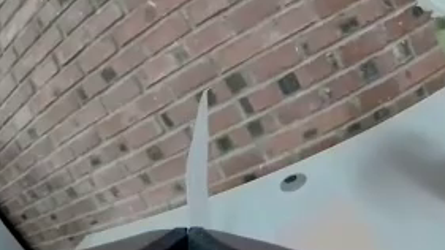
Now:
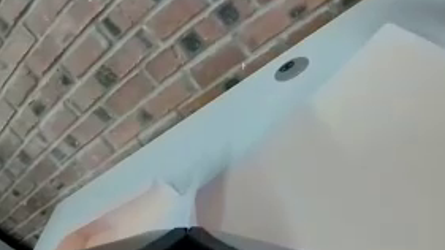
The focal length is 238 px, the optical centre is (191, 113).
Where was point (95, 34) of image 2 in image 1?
[154, 122]
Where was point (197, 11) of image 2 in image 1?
[232, 123]
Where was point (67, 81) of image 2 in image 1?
[124, 148]
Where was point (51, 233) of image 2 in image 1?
out of view
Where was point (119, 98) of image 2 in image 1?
[161, 171]
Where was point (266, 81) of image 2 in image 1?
[273, 187]
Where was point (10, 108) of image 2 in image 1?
[72, 154]
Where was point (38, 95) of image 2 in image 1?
[98, 152]
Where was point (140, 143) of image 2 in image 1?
[169, 206]
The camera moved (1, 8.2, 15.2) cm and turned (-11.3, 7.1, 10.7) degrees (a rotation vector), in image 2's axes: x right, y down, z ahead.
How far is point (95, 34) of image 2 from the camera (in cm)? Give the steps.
Same point in image 1: (154, 122)
Lens distortion: too large to triangulate
Depth ≈ 42.3 cm
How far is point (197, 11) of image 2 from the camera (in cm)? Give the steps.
Same point in image 1: (232, 123)
Lens distortion: too large to triangulate
Depth ≈ 40.3 cm
